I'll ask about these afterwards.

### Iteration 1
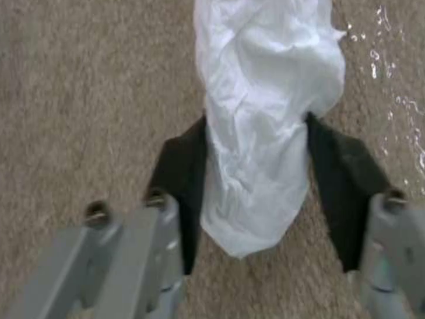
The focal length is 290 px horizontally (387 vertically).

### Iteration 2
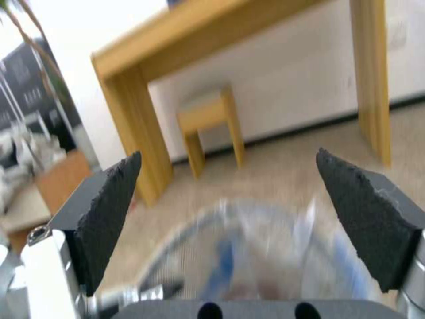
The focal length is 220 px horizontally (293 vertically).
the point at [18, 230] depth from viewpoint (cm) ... 113.6
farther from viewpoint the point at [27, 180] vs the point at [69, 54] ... point at [69, 54]
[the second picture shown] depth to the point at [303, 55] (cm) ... 132.2
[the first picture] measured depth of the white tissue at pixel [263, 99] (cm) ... 11.0
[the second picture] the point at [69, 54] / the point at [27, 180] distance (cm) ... 109.1
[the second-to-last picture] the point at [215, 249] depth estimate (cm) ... 14.1
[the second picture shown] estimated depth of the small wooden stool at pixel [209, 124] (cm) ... 139.2
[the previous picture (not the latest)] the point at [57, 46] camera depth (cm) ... 15.6
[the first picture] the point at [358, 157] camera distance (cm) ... 8.7
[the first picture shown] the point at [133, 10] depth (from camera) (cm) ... 14.8
